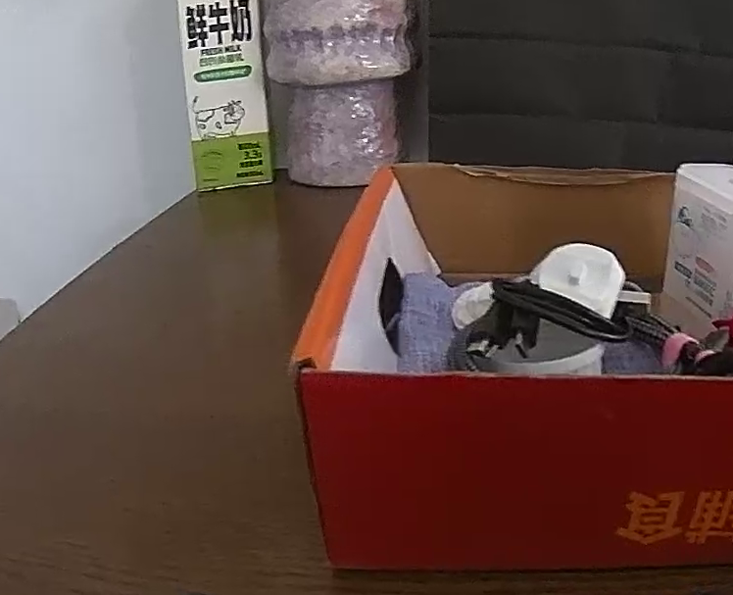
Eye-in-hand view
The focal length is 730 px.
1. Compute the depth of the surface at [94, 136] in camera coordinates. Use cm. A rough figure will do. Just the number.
79
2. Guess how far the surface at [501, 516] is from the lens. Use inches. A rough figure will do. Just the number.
8
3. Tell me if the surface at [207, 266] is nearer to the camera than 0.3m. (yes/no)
No.
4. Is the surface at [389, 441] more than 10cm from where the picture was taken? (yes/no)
Yes.
